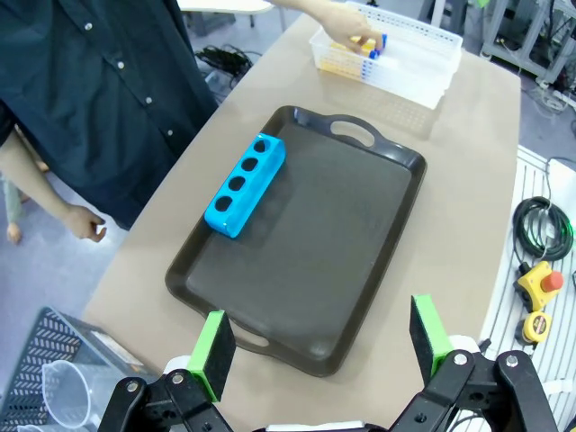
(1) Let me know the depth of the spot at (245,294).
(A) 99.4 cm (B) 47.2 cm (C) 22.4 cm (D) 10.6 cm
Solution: B
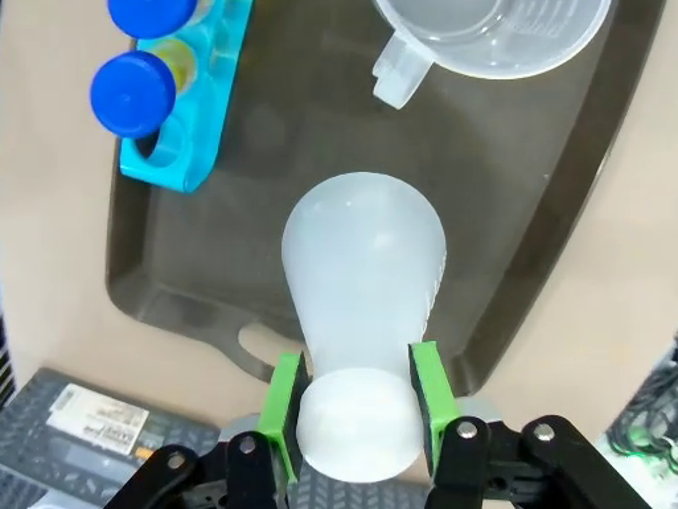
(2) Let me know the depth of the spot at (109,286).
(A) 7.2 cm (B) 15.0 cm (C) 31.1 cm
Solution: C
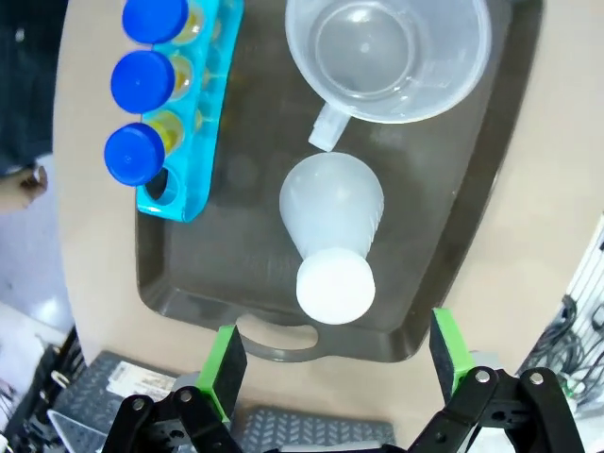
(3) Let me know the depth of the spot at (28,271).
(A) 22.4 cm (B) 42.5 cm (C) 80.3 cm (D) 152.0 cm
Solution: D
